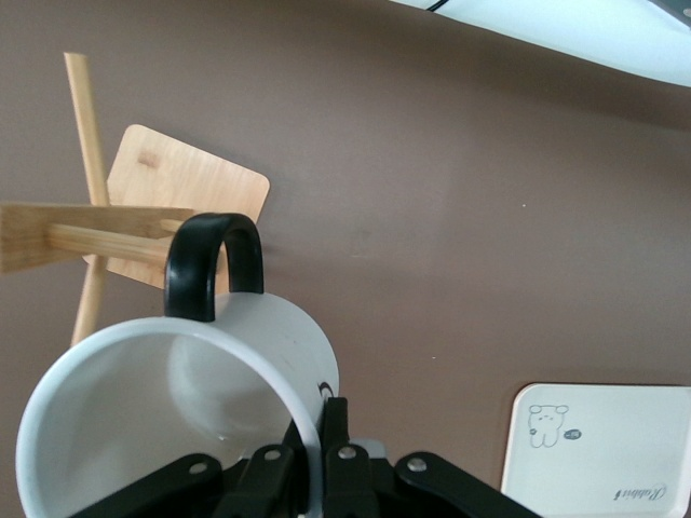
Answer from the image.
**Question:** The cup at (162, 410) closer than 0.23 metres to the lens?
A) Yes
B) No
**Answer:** A) Yes

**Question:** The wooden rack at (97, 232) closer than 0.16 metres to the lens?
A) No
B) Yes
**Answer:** A) No

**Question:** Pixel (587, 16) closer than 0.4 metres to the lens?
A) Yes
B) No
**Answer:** B) No

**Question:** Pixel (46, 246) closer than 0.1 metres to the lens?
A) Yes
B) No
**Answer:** B) No

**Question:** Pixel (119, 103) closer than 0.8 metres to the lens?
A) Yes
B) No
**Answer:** A) Yes

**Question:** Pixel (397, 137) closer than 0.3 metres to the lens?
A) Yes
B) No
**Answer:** B) No

